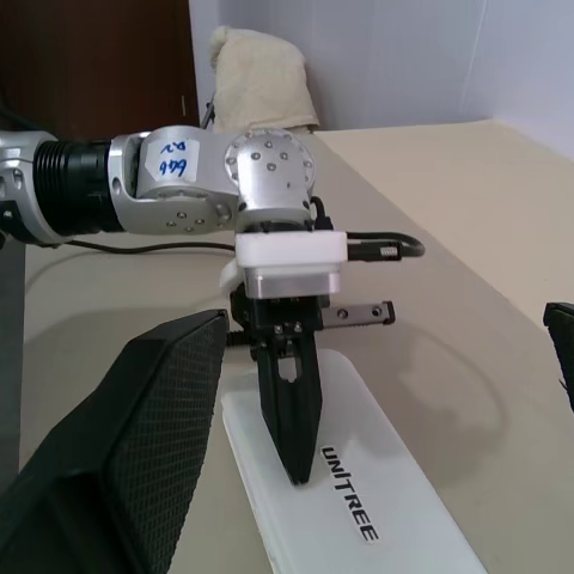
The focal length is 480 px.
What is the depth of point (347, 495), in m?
0.26
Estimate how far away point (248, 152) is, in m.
0.27
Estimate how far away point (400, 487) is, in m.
0.26
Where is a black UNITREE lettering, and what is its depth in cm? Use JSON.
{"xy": [341, 475], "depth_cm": 26.6}
